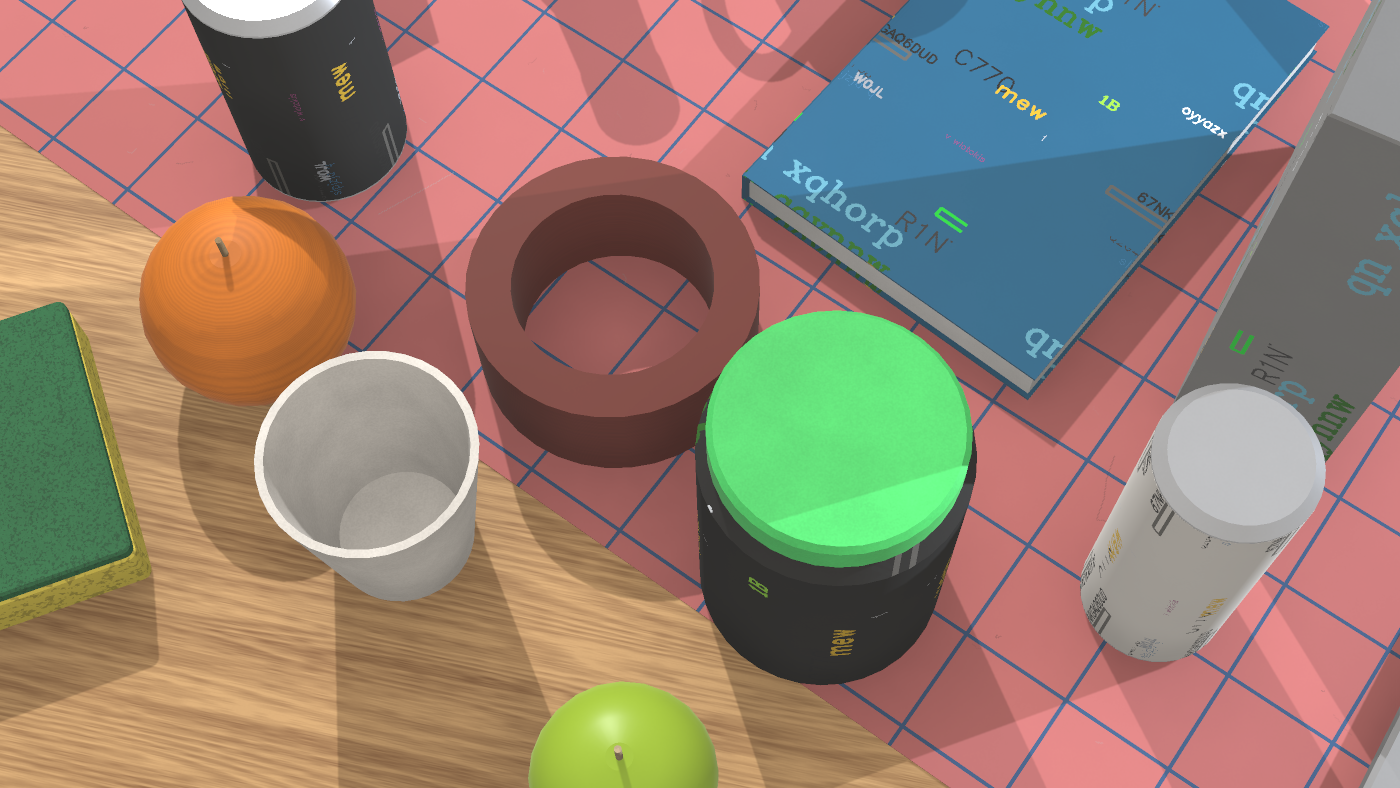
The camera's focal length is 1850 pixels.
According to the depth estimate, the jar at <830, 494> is 55.7 cm from the camera.
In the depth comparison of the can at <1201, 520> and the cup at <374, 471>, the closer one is the can.
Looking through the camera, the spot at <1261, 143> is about 76.6 cm away.
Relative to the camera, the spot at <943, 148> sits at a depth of 74.5 cm.
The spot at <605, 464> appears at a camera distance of 70.6 cm.
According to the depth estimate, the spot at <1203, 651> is 67.6 cm from the camera.
